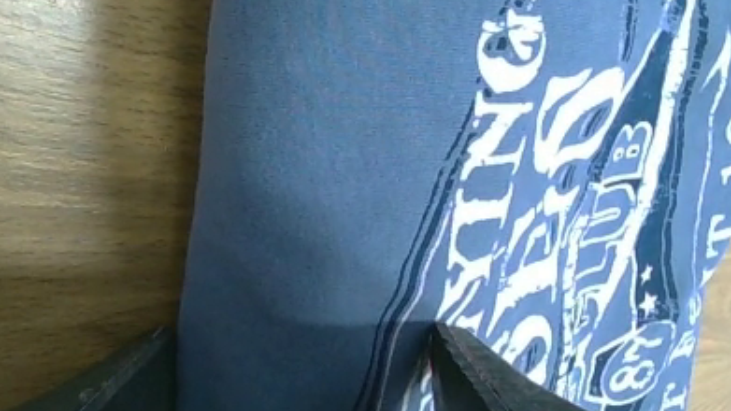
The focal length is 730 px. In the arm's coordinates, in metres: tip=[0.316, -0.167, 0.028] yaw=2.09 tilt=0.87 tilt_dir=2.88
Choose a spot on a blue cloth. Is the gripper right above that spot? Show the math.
Blue cloth: at (363, 81)
Spot straight below the gripper: (301, 338)
Offset right in the picture ≈ 0.004 m
Offset up in the picture ≈ 0.051 m
Picture right, in the arm's axes = (cos(yaw), sin(yaw)) = (cos(2.09), sin(2.09)) = (-0.496, 0.868)
Picture up, in the arm's axes = (-sin(yaw), cos(yaw)) = (-0.868, -0.496)
Move = offset right × picture right + offset up × picture up = 0.004 × (-0.496, 0.868) + 0.051 × (-0.868, -0.496) = (-0.046, -0.022) m
Target = tip + move = (0.316, -0.167) + (-0.046, -0.022) = (0.270, -0.189) m
Distance to move = √((-0.046)² + (-0.022)²) = 0.051 m
Lined up (within 0.02 m)? 0.051 ≥ 0.02, so no
